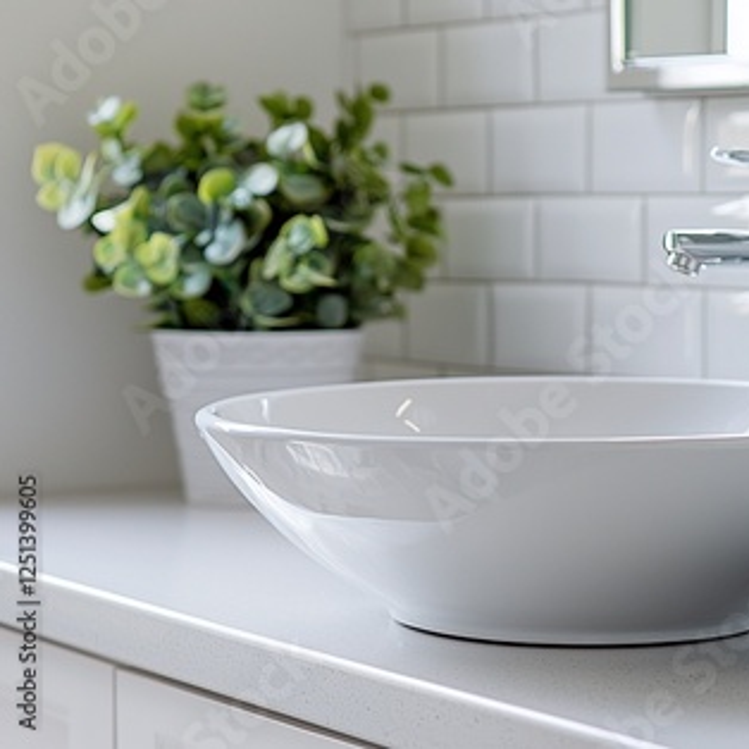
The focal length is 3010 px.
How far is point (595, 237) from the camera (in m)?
2.137
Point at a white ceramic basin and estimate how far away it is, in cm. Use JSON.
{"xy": [576, 492], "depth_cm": 156.5}
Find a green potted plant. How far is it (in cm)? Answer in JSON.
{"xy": [246, 242], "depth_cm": 211.0}
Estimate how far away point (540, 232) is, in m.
2.190
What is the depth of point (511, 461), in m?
1.557
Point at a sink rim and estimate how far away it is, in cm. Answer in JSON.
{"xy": [566, 440], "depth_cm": 156.3}
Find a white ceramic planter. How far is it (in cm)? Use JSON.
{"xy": [239, 375], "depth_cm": 212.5}
